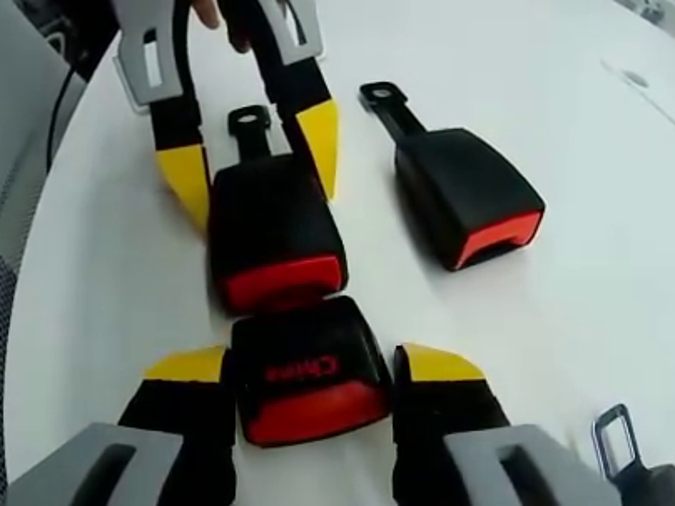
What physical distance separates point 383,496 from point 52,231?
0.740 feet

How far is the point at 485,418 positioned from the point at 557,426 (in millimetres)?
74

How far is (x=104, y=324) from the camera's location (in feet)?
0.450

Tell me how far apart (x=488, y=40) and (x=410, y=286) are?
327 millimetres

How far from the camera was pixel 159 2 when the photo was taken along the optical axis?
0.347 feet

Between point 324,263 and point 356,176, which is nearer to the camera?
point 324,263

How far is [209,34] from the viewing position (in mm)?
337

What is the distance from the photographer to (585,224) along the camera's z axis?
16.8 centimetres

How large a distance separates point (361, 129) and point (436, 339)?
141mm

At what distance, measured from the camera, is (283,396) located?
104mm

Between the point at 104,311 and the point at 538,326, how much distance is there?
0.199 meters

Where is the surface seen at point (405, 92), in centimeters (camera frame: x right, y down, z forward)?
(5.4, -11.9, 24.4)

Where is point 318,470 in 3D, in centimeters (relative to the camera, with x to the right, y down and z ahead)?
(-0.4, 7.8, 10.9)

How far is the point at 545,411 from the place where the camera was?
0.379 feet

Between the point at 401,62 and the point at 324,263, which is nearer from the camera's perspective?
the point at 324,263

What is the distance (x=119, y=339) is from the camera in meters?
0.134

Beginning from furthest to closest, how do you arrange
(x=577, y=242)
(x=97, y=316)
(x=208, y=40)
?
1. (x=208, y=40)
2. (x=577, y=242)
3. (x=97, y=316)

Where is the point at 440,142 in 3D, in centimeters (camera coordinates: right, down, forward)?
(5.2, -5.3, 16.5)

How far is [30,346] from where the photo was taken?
12.4cm

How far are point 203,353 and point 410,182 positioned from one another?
0.120 meters

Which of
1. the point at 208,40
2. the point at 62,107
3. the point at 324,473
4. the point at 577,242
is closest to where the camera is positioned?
the point at 324,473

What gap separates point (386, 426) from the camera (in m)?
0.118

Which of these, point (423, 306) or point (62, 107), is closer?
point (423, 306)
